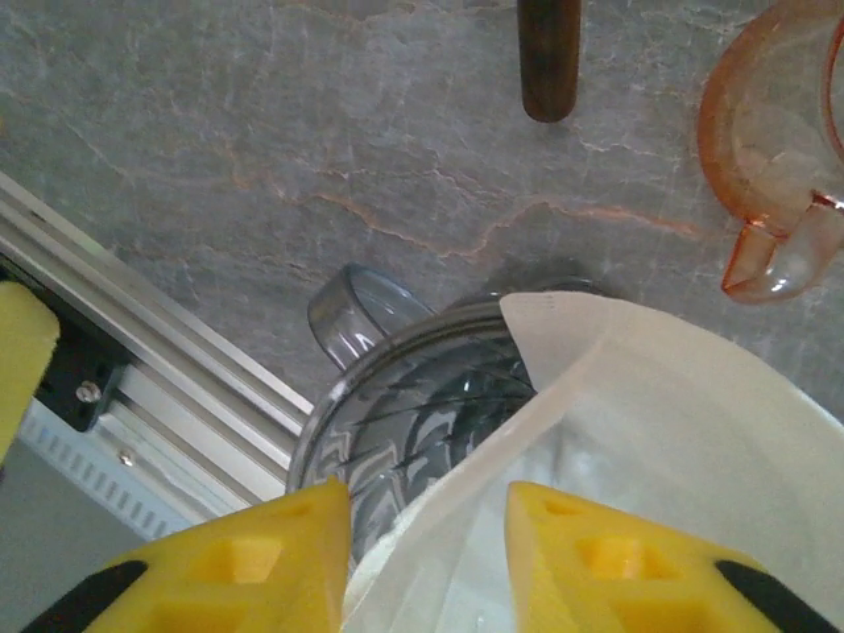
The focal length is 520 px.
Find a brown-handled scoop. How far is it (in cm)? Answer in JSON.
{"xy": [549, 23], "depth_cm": 16.7}
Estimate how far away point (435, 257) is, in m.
0.270
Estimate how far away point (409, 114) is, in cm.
26.1
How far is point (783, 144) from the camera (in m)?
0.221
